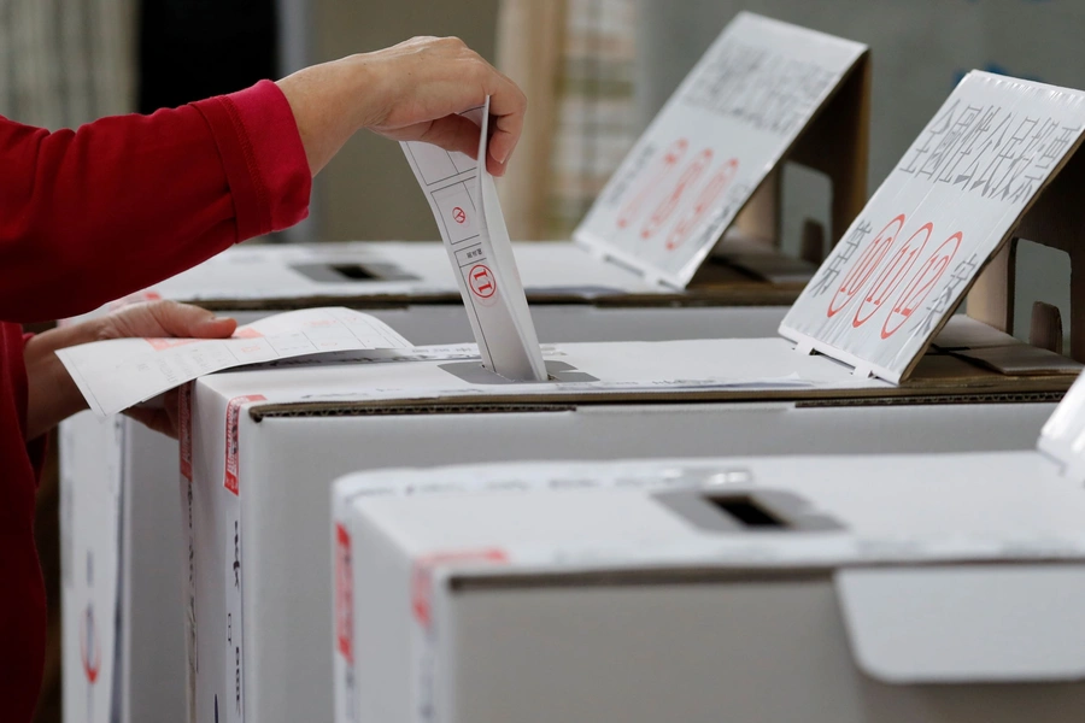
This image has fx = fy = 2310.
Range to the white ballot paper seen at 197,358?
Answer: 1.40 meters
Out of the cardboard ballot box seen at 650,192 and the red sleeve seen at 41,441, which is closer in?
Answer: The red sleeve
Between point 1069,199 and the red sleeve seen at 41,441, how far is it?
Answer: 0.69 meters
Roughly how far is the paper label on box seen at 714,146 from the cardboard ballot box seen at 650,192 in the actual scene?
Answer: 0.07 meters
What is the distance between the camera and the paper label on box seen at 714,146?
Answer: 1.81 meters
Judging by depth only, is point 75,262 nearer to the viewer than point 451,488? (yes/no)
Answer: No
Looking at this photo, what's the depth of point 254,363?
Answer: 1.38 meters
Work out how far point 1069,199 is from the camera's viewpoint.
Answer: 1.42 meters
